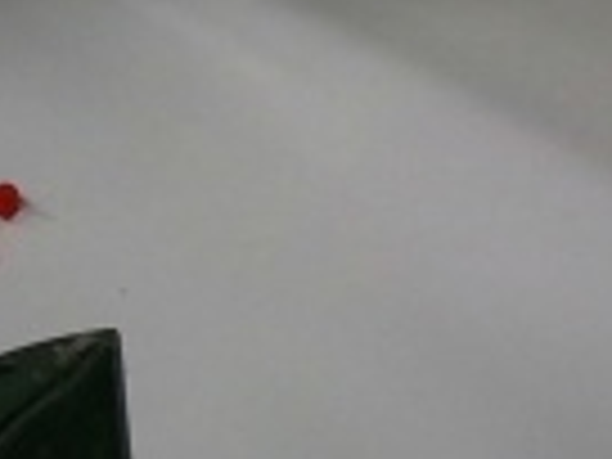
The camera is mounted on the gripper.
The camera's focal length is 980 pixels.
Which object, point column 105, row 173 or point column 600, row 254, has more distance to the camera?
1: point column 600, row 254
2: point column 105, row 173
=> 2
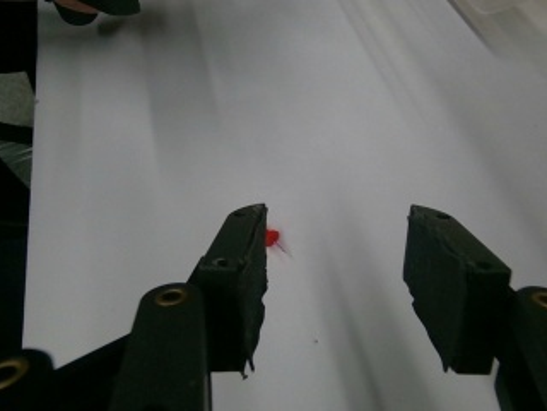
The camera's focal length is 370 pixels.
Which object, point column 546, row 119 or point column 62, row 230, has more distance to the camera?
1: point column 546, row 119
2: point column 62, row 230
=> 2
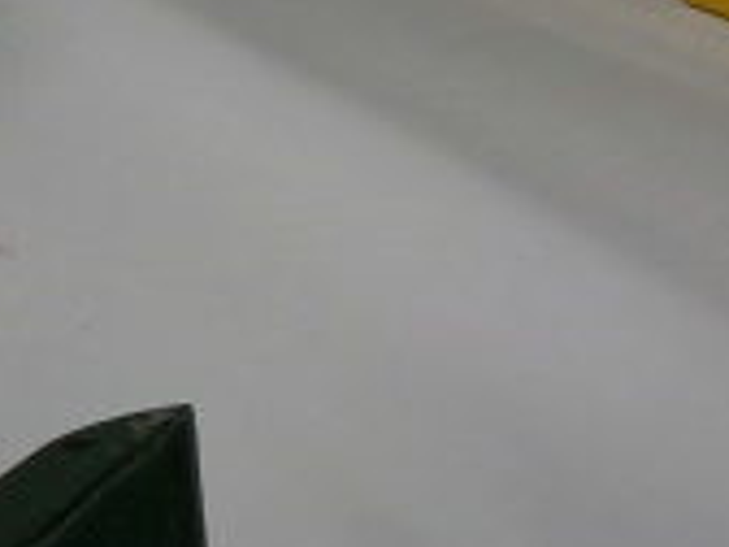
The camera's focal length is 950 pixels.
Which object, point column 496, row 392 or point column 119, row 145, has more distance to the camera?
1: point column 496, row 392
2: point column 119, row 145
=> 2
